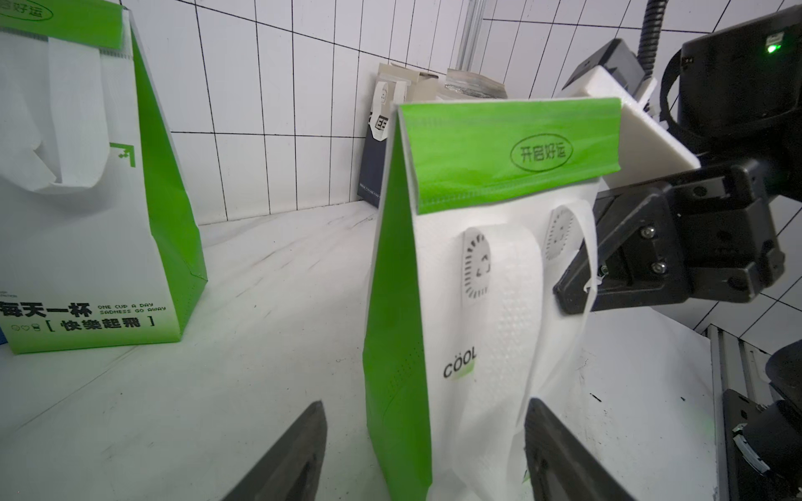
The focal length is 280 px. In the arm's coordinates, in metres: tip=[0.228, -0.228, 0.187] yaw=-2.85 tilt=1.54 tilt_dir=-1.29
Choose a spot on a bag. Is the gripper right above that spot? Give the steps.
Bag: pixel (460, 164)
Going straight down, the gripper lands: below the picture
Offset right in the picture ≈ 0.001 m
Offset up in the picture ≈ 0.034 m
Picture right, in the arm's axes = (cos(yaw), sin(yaw)) = (cos(-2.85), sin(-2.85)) = (-0.958, -0.287)
Picture up, in the arm's axes = (-sin(yaw), cos(yaw)) = (0.287, -0.958)
Move = offset right × picture right + offset up × picture up = 0.001 × (-0.958, -0.287) + 0.034 × (0.287, -0.958) = (0.009, -0.033) m
Target = tip + move = (0.228, -0.228) + (0.009, -0.033) = (0.237, -0.261) m
Length of the move = √(0.009² + (-0.033)²) = 0.034 m
Lined up (within 0.02 m)? 0.034 ≥ 0.02, so no
